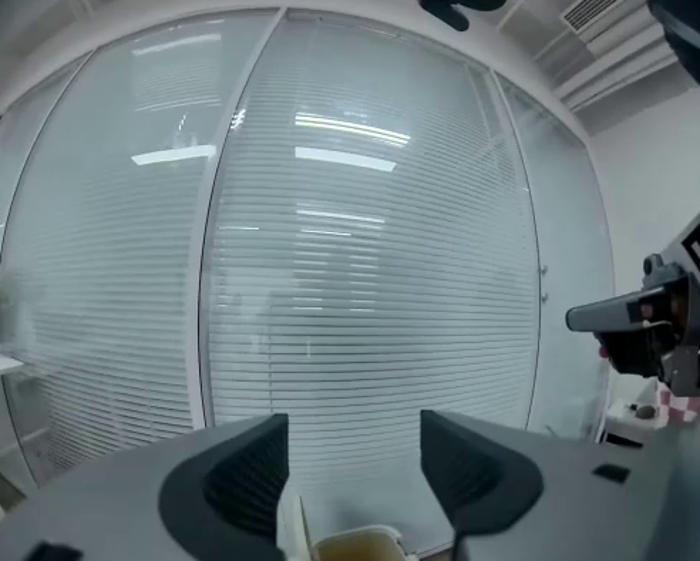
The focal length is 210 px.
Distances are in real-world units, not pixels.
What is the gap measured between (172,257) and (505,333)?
0.97m

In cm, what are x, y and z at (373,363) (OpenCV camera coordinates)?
(5.7, 20.1, 49.2)

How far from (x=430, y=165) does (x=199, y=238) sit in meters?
0.65

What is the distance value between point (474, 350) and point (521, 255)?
417 millimetres

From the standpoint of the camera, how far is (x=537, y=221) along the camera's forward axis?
731mm

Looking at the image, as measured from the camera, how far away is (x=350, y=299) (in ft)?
1.64

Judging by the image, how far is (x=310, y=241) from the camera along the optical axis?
49.8 cm

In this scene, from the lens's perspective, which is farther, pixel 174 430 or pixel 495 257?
pixel 495 257

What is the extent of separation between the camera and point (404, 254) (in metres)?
0.55

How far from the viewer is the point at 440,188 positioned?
60.5 centimetres

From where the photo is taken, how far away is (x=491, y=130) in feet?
2.41

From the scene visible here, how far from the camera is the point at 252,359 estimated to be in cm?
43.7

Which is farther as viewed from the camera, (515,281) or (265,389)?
(515,281)

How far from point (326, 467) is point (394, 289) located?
500 millimetres

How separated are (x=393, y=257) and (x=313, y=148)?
1.151 feet

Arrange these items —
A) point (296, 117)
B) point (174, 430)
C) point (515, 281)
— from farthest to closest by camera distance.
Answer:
point (515, 281), point (296, 117), point (174, 430)

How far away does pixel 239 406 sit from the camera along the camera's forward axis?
41.4 centimetres

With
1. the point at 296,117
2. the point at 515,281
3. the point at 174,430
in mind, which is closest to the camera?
the point at 174,430

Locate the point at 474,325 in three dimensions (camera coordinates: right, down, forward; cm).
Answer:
(37.3, 12.6, 57.6)

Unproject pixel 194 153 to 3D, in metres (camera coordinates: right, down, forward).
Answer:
(-0.390, -0.334, 0.451)

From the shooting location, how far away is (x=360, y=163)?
553 mm

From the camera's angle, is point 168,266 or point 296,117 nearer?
point 168,266

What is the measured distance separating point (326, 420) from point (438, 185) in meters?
0.72
